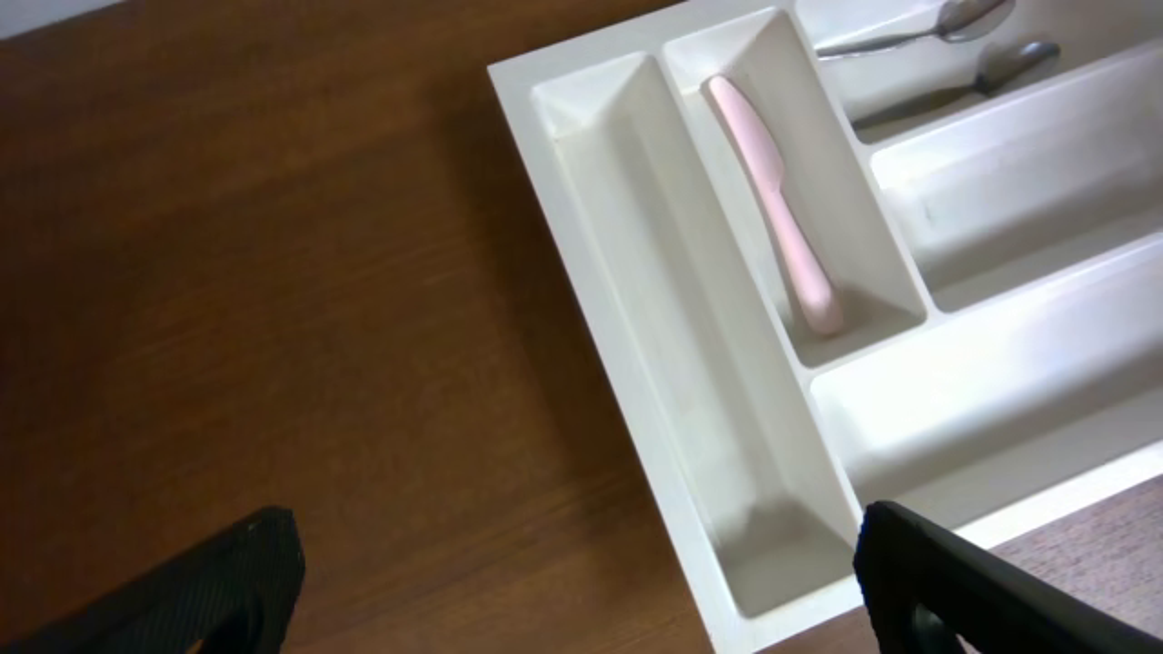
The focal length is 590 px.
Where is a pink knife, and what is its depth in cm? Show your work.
Pixel: (753, 138)
Opposite edges: (725, 78), (833, 332)
Size in pixels = √((833 - 725)² + (332 - 78)²) = 276 px
Real size ≈ 17.3 cm
Depth = focal length × real size / size in pixels = 590 × 17.3 / 276 = 37.0 cm
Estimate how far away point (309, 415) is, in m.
0.340
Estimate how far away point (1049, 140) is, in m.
0.383
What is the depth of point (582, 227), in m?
0.313
